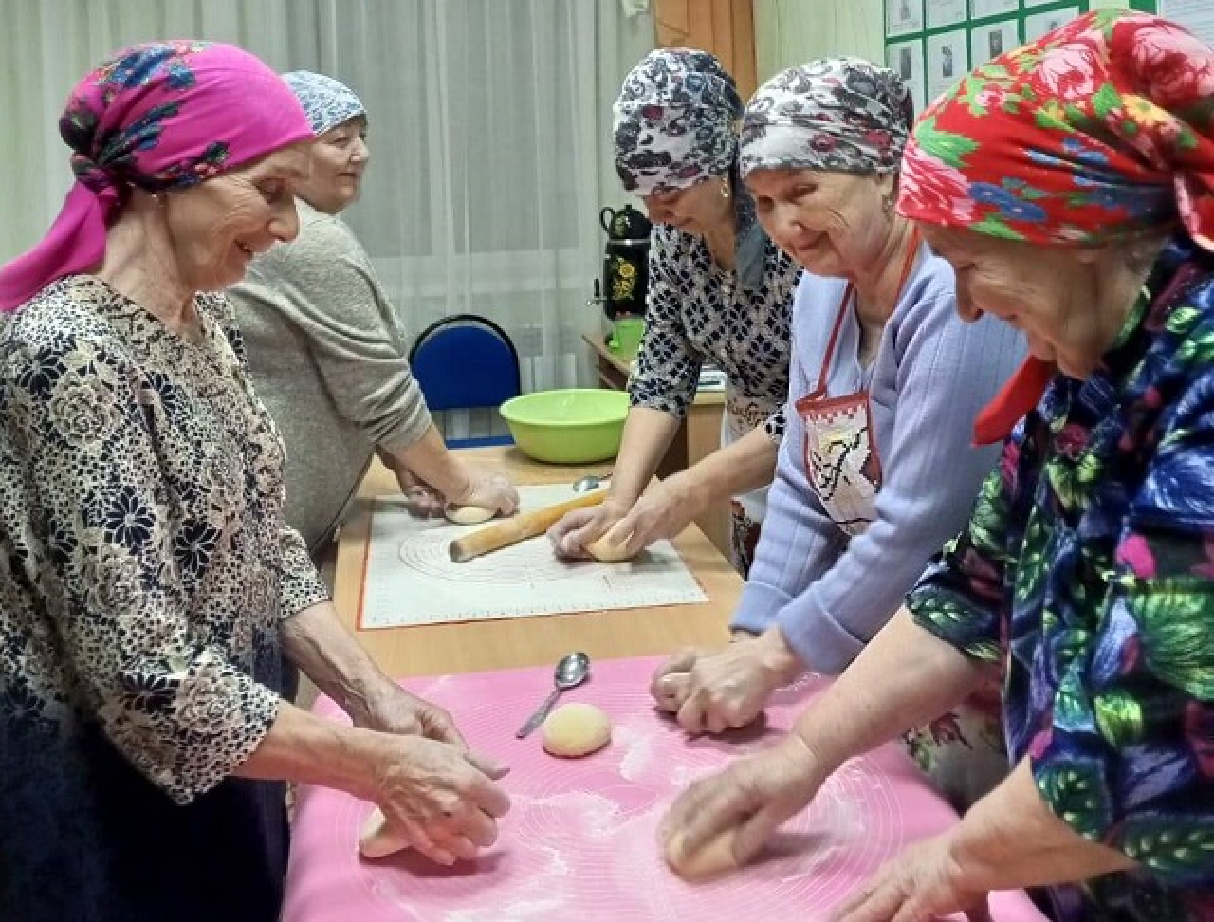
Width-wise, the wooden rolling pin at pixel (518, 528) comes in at 4 cm.
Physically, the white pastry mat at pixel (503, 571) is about 54 cm in length.
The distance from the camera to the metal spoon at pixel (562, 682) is 266 cm.
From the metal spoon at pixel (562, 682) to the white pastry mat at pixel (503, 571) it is 51 cm.
